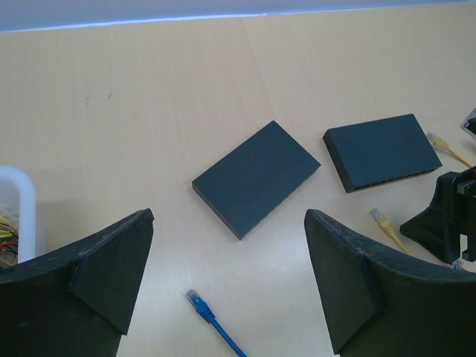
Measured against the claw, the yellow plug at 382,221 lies right.
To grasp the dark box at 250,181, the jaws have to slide right.
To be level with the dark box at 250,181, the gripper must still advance 7 inches.
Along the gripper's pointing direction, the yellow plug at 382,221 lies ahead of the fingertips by 5 inches.
